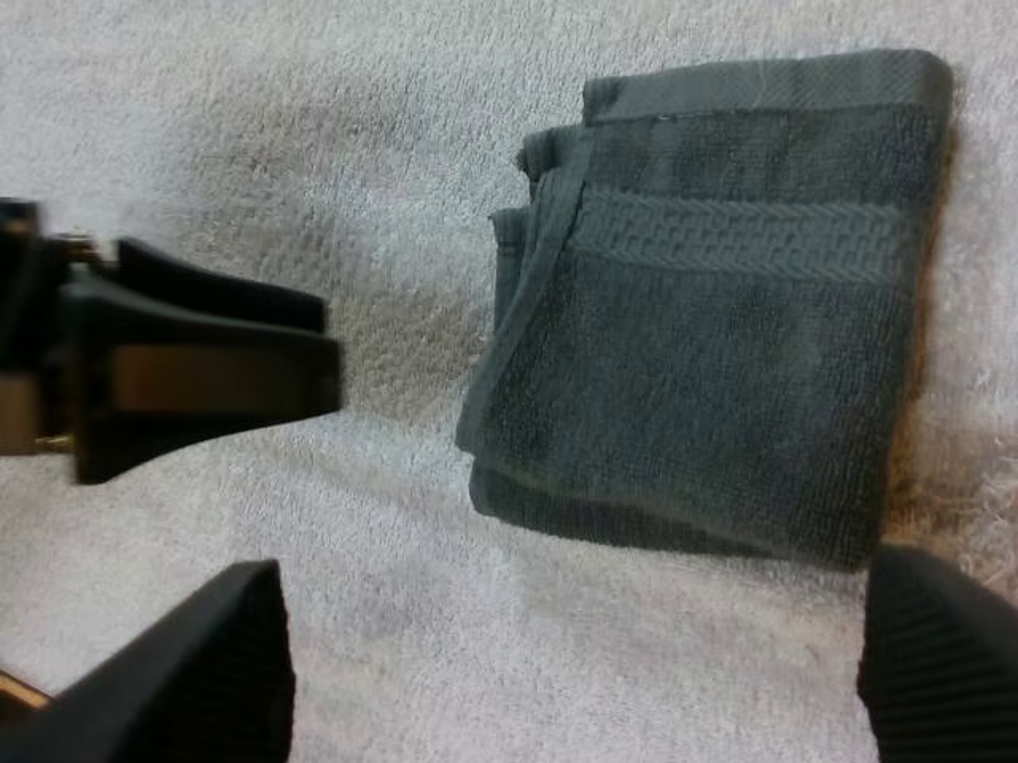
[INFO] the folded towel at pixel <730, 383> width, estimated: 0.158 m
